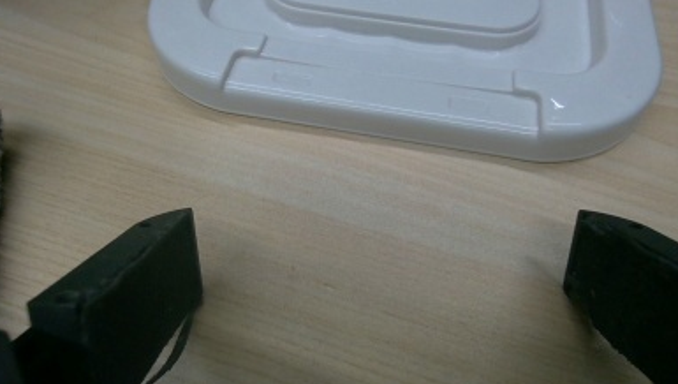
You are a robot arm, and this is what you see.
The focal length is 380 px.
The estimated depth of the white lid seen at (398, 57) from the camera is 13.0 centimeters.
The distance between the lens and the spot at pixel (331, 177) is 11.2 centimeters.
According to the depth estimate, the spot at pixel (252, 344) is 9.1 centimeters from the camera.
